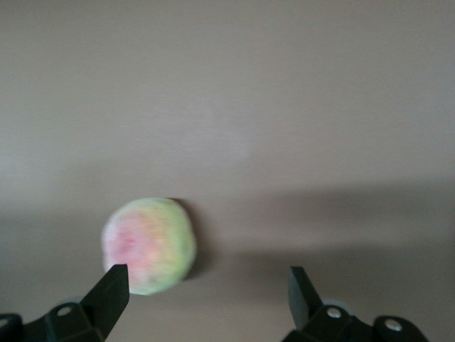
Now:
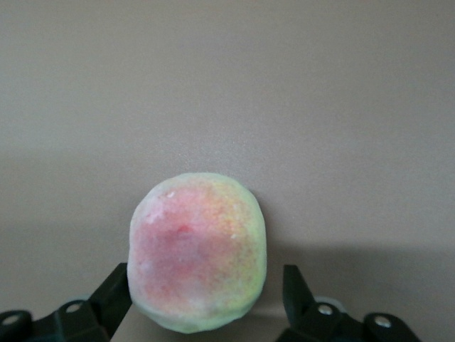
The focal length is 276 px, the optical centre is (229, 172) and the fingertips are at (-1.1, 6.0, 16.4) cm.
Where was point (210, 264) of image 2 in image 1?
[147, 258]
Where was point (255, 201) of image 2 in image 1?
[179, 211]
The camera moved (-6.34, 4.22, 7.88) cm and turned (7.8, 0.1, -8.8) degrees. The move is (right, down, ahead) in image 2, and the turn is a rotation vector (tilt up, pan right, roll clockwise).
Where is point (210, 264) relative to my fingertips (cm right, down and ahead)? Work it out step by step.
Match in image 1: (147, 258)
Lens distortion: small
Corrected for the turn = (147, 258) rotated by (-7.8, -0.1, 8.8) degrees = (127, 287)
Shift in x = 127 - 210 = -83 px
Pixels from centre = 127 - 229 = -102 px
Depth = (focal length × move right - pixels from centre × move ahead) / shift = (276 × (-6.34) - (-102) × 7.88) / (-83) = (-1749.84 - (-803.76)) / (-83) = -946.08 / (-83) = 11.4 cm
Right of the camera = (x - centre x) × depth / focal length = (210 - 229) × 11.4 / 276 = -0.8 cm
Down from the camera = (y - centre y) × depth / focal length = (264 - 172) × 11.4 / 276 = 3.8 cm
Offset = (right, down, depth) - fingertips = (-0.8, 3.8, 11.4) - (-1.1, 6.0, 16.4) = (0.3, -2.2, -5.0) cm
Is that point where the fingertips would close? no
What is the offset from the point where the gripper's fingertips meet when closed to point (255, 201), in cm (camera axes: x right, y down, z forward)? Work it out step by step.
Match in image 1: (179, 211)
Lens distortion: small
Corrected for the turn = (179, 211) rotated by (-7.8, -0.1, 8.8) degrees = (169, 242)
Shift in x = 169 - 255 = -86 px
Pixels from centre = 169 - 229 = -60 px
Depth = (focal length × move right - pixels from centre × move ahead) / shift = (276 × (-6.34) - (-60) × 7.88) / (-86) = (-1749.84 - (-472.8)) / (-86) = -1277.04 / (-86) = 14.8 cm
Right of the camera = (x - centre x) × depth / focal length = (255 - 229) × 14.8 / 276 = 1.4 cm
Down from the camera = (y - centre y) × depth / focal length = (201 - 172) × 14.8 / 276 = 1.6 cm
Offset = (right, down, depth) - fingertips = (1.4, 1.6, 14.8) - (-1.1, 6.0, 16.4) = (2.5, -4.4, -1.6) cm
Is that point where the fingertips would close? no
